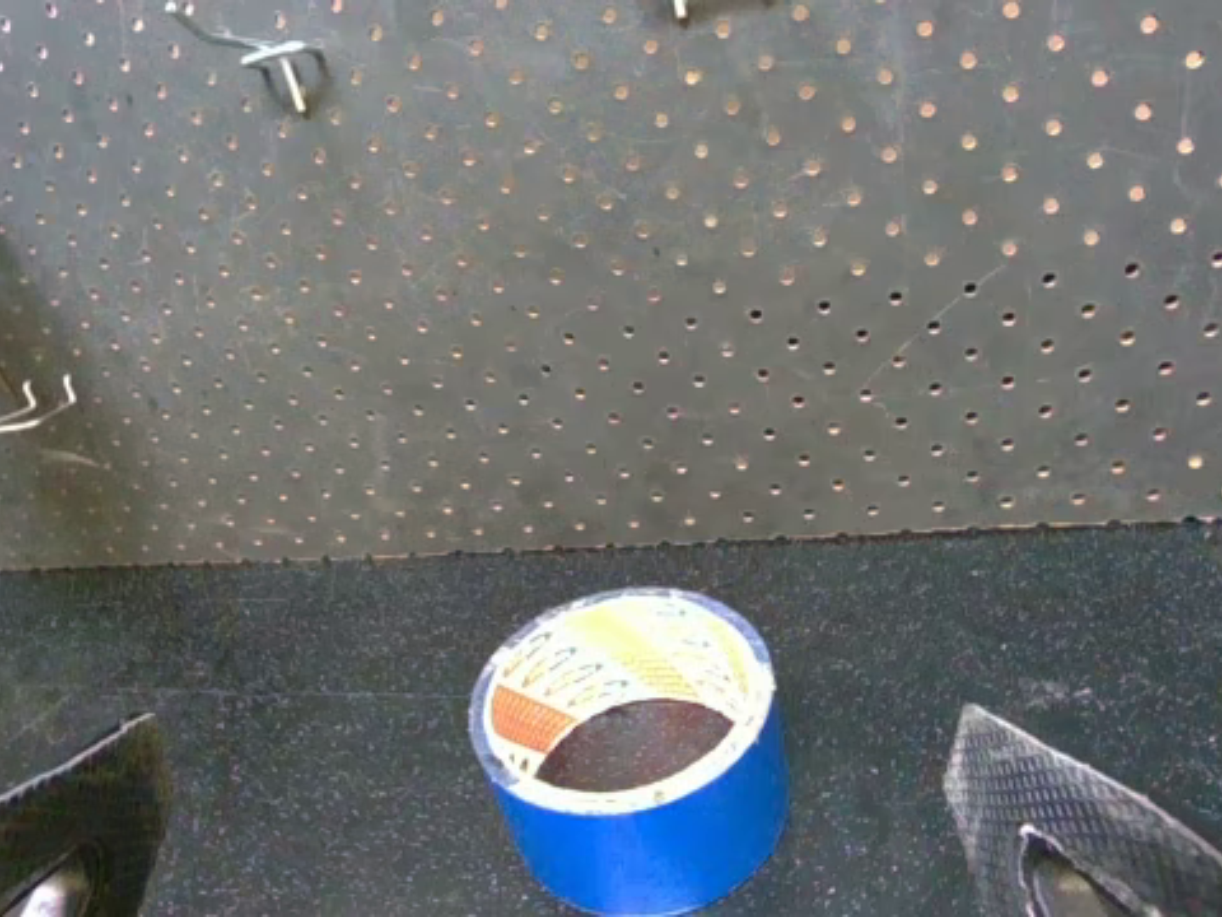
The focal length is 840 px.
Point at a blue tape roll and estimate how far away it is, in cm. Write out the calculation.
Position in the image: (635, 852)
Edge pixels: (493, 783), (780, 725)
Apparent size = √((780 − 493)² + (783 − 725)²) = 293 px
Actual size ≈ 8.1 cm
Distance from the camera = focal length × actual size / apparent size = 840 × 8.1 / 293 = 23.2 cm
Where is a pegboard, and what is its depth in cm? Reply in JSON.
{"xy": [889, 266], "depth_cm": 30.7}
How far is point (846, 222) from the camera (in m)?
0.304
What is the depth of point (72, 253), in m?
0.396
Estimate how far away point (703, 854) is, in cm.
22.4
